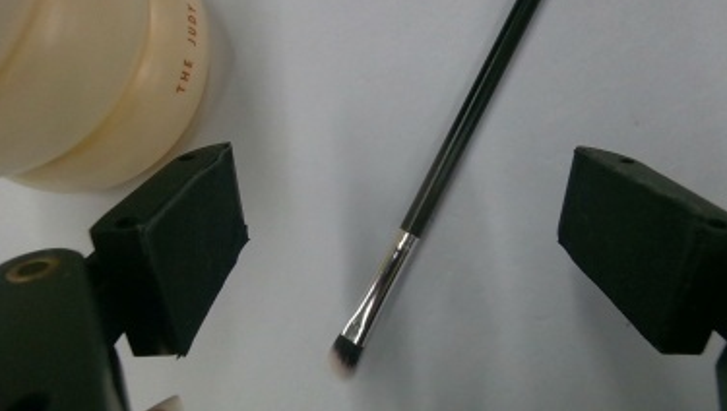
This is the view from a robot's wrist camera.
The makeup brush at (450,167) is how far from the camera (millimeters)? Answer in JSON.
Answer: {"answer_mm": 140}
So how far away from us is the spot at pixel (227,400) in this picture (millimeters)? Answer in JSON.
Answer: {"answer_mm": 153}
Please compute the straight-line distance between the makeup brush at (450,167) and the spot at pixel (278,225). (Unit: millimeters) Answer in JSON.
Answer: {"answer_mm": 65}
